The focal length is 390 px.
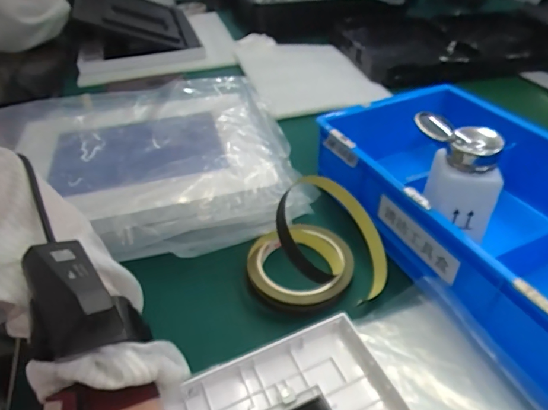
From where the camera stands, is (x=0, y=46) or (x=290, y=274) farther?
(x=0, y=46)

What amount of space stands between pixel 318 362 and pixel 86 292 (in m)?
0.176

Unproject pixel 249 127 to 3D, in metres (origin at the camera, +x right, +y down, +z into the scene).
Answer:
(-0.030, -0.099, 0.498)

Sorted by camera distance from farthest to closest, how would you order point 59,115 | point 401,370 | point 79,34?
1. point 79,34
2. point 59,115
3. point 401,370

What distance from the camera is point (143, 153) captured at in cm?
48.8

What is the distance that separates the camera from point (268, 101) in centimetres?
66.7

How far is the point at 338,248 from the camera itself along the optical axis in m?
0.385

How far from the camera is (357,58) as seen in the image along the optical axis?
2.518 feet

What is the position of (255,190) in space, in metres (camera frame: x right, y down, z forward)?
(-0.019, -0.015, 0.403)

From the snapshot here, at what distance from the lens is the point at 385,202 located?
37.4 centimetres

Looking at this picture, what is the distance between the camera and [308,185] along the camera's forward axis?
1.254 ft

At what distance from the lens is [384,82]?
2.360 feet

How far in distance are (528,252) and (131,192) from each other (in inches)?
16.17

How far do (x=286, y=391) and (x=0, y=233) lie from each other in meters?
0.217

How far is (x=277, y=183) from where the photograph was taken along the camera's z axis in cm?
40.0

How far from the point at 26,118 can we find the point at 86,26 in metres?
0.446

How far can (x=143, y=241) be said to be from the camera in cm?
39.1

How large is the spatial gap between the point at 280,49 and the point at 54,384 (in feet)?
2.573

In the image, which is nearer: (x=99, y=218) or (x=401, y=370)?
(x=401, y=370)

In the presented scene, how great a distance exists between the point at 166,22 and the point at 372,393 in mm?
1017

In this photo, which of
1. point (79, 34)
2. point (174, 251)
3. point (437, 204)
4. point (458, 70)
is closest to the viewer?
point (437, 204)

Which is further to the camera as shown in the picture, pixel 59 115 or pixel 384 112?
pixel 59 115

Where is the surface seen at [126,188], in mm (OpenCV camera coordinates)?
(-160, -18, 426)
